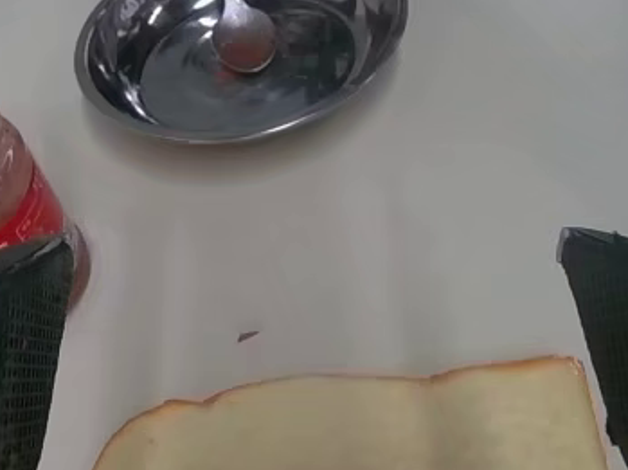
### So how far away from us is the small shiny silver spoon near (233, 6) in this picture? Use a full sentence.
The camera's distance to the small shiny silver spoon near (233, 6) comes out to 31.3 cm.

### Distance of the point at (162, 447) from the lens? Use a full sentence.
The range from the camera to the point at (162, 447) is 20.6 cm.

### Next: the point at (260, 465) or the point at (153, 67), which is closer to the camera? Use a full sentence.
The nearer to the camera, of the point at (260, 465) and the point at (153, 67), is the point at (260, 465).

### What's the range from the camera to the point at (306, 189)? Use a full sentence.
The depth at the point at (306, 189) is 27.2 cm.

### The point at (175, 209) and the point at (337, 469): which is further from the camera? Use a full sentence.
Of the point at (175, 209) and the point at (337, 469), the one sitting further away is the point at (175, 209).

### How far does the camera sit from the point at (457, 380)? Use a full sentence.
The depth of the point at (457, 380) is 20.5 cm.

